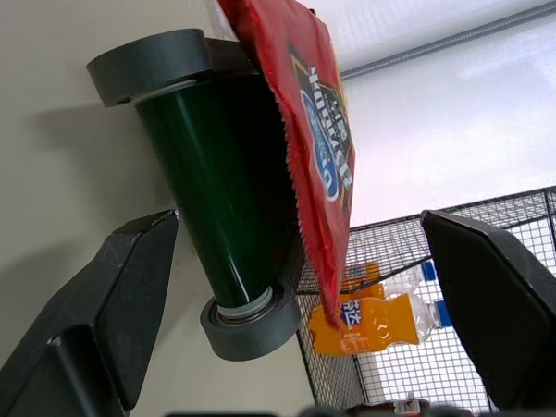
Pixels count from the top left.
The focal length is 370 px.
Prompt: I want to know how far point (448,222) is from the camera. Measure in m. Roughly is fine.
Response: About 0.10 meters.

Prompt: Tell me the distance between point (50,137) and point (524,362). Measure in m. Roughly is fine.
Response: About 0.15 meters.

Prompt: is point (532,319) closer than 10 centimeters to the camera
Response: Yep.

